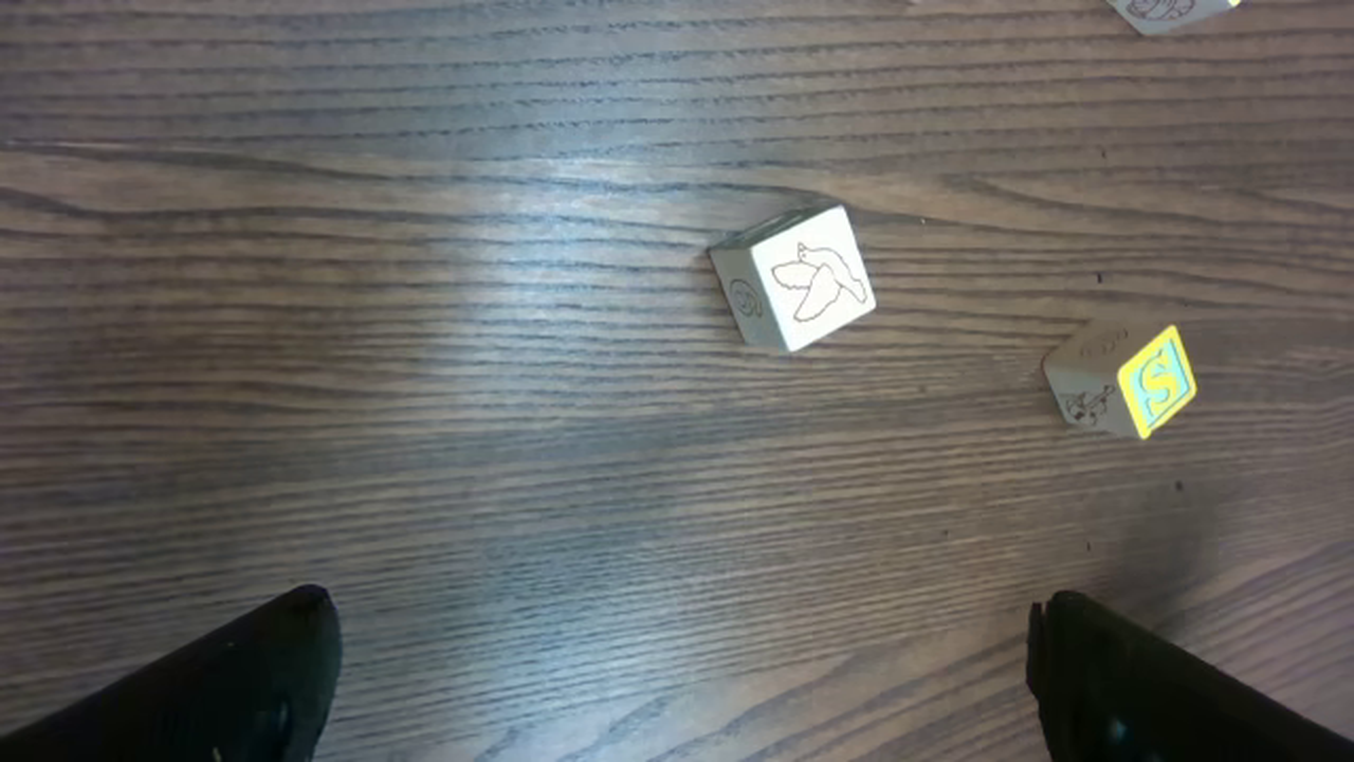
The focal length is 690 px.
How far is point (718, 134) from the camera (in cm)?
19.8
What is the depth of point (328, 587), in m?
0.18
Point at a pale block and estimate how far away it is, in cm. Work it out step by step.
Position in the image: (1122, 377)
Edge pixels: (1098, 322), (1147, 437)
Size in the image = sqrt((1147 - 1098)^2 + (437 - 322)^2) = 125 px
True size ≈ 4.4 cm
Depth = focal length * true size / size in the image = 690 * 4.4 / 125 = 24.3 cm
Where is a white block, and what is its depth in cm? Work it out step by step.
Position in the image: (788, 265)
Edge pixels: (731, 306), (858, 254)
Size in the image = sqrt((858 - 731)^2 + (306 - 254)^2) = 137 px
True size ≈ 3.8 cm
Depth = focal length * true size / size in the image = 690 * 3.8 / 137 = 19.1 cm
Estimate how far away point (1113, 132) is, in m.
0.24
